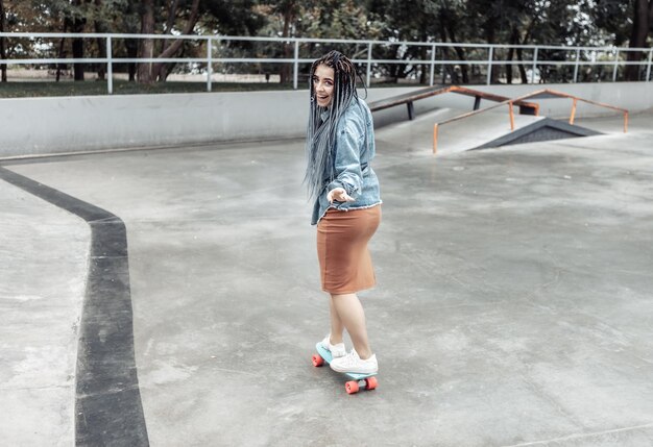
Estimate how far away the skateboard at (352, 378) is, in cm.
408.6
